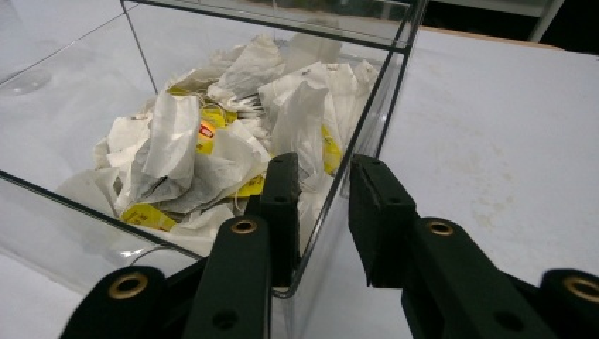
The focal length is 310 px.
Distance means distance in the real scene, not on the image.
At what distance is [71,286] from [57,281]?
0.033ft

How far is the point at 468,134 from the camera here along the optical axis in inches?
10.15

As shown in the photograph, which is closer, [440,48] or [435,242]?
[435,242]

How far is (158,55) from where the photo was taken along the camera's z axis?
0.20 metres

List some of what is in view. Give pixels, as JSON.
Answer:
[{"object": "tea bags", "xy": [212, 141]}]

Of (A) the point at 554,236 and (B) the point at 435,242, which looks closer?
(B) the point at 435,242

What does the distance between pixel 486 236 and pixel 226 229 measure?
0.19 m

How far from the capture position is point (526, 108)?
0.28 meters

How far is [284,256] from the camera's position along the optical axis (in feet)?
0.25

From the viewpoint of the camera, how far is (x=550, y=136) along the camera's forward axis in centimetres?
25.8

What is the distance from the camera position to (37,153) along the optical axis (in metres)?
0.24

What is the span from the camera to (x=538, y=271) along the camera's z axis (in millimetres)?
178

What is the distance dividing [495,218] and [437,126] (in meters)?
0.09

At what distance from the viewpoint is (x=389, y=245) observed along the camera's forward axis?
0.252 feet

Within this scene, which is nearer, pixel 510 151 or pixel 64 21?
pixel 510 151

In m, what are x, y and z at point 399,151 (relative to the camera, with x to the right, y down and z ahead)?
(0.079, -0.014, 0.243)

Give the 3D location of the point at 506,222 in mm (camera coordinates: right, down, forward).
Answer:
(137, 35, 201)

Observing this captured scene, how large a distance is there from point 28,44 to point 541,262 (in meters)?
0.45
